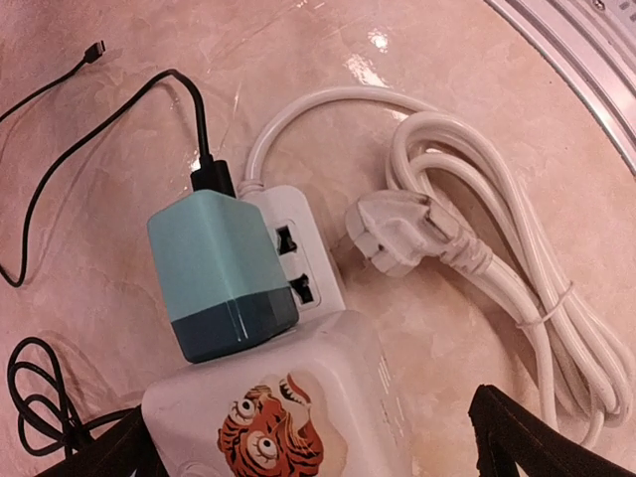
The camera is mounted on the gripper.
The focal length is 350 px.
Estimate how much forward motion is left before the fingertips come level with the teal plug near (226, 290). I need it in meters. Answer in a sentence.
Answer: Along where the gripper points, the separation between its tips and the teal plug near (226, 290) is 0.011 m.
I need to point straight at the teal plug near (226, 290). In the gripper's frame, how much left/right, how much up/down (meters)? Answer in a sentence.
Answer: The in-plane displacement from the gripper axis to the teal plug near (226, 290) amounts to 0.025 m to the left and 0.037 m up.
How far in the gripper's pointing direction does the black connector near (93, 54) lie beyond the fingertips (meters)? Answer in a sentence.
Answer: Measured along the approach axis, the fingertips are short of the black connector near (93, 54) by 0.157 m.
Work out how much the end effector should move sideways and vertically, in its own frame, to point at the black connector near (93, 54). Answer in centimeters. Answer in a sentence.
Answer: The in-plane displacement from the gripper axis to the black connector near (93, 54) amounts to 15.4 cm to the left and 12.1 cm up.
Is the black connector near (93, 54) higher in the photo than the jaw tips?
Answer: Yes.
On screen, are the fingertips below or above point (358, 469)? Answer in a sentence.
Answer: In the photo, the fingertips are above point (358, 469).
